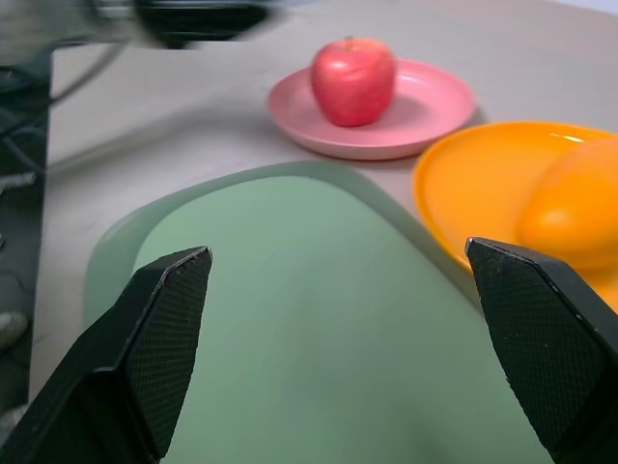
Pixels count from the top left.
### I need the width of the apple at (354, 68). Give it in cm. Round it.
Best guess: 7 centimeters.

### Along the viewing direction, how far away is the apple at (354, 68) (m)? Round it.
It's about 0.32 meters away.

